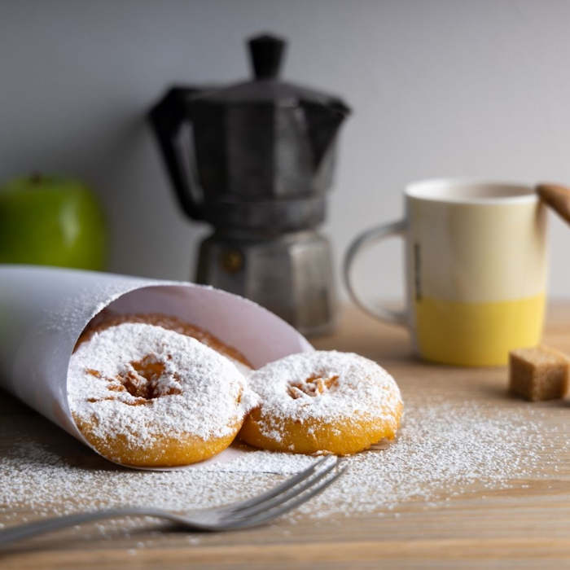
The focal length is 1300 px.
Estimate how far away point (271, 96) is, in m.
0.755
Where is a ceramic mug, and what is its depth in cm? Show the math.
Position in the image: (466, 269)
Edges: (463, 179), (470, 365)
Span in the image = √((470 − 463)² + (365 − 179)²) = 186 px
Real span ≈ 10.4 cm
Depth = focal length × real span / span in the image = 1300 × 10.4 / 186 = 72.7 cm
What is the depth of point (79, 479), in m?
0.585
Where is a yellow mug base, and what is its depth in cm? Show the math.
Position in the image: (477, 330)
Edges: (417, 335), (542, 322)
Span in the image = √((542 − 417)² + (335 − 322)²) = 126 px
Real span ≈ 7.1 cm
Depth = focal length × real span / span in the image = 1300 × 7.1 / 126 = 73.3 cm
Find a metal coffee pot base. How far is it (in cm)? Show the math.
Position in the image: (276, 274)
Edges: (201, 247), (335, 297)
Span in the image = √((335 − 201)² + (297 − 247)²) = 143 px
Real span ≈ 8.7 cm
Depth = focal length × real span / span in the image = 1300 × 8.7 / 143 = 79.1 cm
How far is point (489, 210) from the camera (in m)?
0.713
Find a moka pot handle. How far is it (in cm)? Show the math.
Position in the image: (178, 147)
Edges: (168, 90), (191, 217)
Span in the image = √((191 − 168)² + (217 − 90)²) = 129 px
Real span ≈ 8.1 cm
Depth = focal length × real span / span in the image = 1300 × 8.1 / 129 = 81.6 cm
